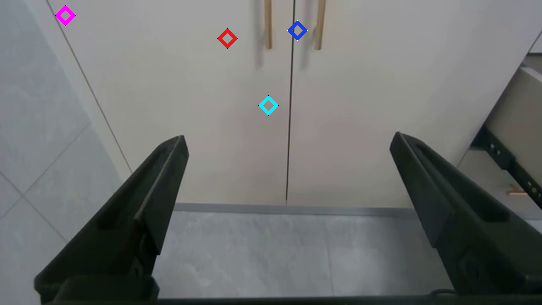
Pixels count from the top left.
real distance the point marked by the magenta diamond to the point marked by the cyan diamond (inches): 15.3
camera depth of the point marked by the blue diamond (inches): 18.1
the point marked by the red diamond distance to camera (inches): 18.6
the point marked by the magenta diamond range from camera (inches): 18.0
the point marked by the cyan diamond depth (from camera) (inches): 22.1
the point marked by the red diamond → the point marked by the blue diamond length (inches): 4.8
